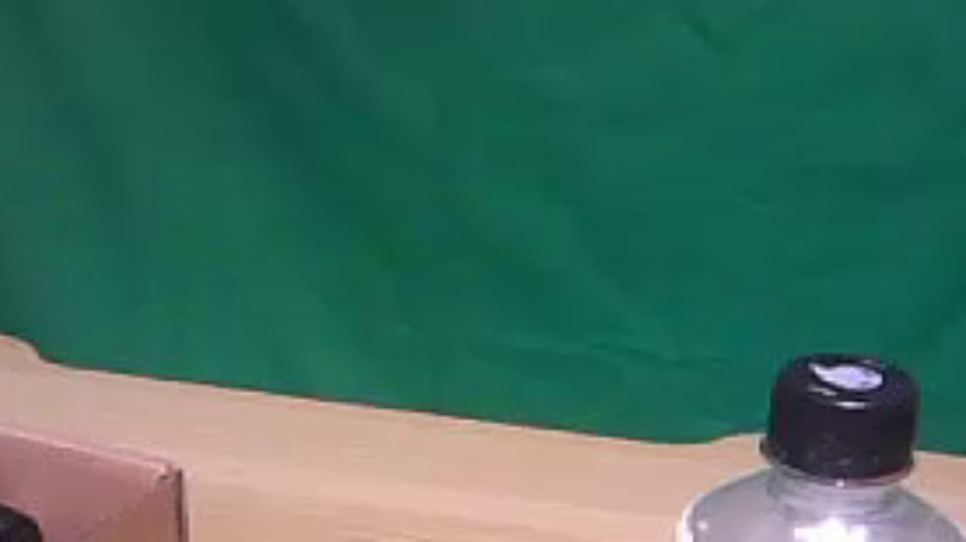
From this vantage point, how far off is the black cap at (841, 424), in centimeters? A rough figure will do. approx. 35 cm
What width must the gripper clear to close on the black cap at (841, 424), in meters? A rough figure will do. approx. 0.03 m
